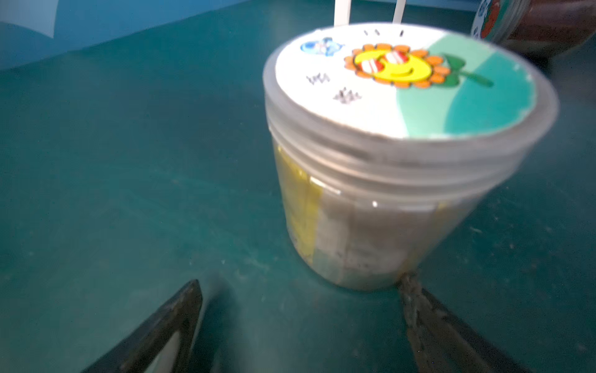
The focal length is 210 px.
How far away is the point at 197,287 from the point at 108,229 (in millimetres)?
81

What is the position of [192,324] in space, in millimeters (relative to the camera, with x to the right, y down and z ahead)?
(-47, 61, 93)

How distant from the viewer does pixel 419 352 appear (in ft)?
0.267

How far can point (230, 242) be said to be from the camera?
12.3 centimetres

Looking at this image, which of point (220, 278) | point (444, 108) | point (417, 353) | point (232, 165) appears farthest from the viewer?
point (232, 165)

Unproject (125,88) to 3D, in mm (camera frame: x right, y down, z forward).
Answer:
(-213, -102, 257)

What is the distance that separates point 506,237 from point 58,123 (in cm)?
38.4

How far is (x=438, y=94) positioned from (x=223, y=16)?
22.89 inches

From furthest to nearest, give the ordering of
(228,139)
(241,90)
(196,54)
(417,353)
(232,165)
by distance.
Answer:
(196,54), (241,90), (228,139), (232,165), (417,353)

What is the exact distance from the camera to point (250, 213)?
0.445ft

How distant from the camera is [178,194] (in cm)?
14.7

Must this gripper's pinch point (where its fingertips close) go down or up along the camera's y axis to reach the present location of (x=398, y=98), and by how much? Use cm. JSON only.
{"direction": "up", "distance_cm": 7.3}

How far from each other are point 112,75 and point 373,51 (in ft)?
1.183

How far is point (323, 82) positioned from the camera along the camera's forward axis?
0.071m

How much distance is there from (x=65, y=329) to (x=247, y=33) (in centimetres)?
43.2

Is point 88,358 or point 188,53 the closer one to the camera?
point 88,358

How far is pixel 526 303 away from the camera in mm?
99

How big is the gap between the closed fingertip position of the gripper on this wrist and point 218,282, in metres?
0.044

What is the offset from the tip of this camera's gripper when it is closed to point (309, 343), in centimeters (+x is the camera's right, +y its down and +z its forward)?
(0.5, 1.7, -0.4)

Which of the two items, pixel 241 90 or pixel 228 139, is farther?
pixel 241 90

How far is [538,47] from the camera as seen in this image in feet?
0.779

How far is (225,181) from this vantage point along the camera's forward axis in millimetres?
153

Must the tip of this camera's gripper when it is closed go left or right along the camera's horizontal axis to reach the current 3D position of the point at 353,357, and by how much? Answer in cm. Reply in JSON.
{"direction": "right", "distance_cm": 2.3}

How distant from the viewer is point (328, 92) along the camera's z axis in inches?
2.66

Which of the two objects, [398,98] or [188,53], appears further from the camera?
[188,53]

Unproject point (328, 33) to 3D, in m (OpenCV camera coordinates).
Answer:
(0.014, -0.062, 0.097)
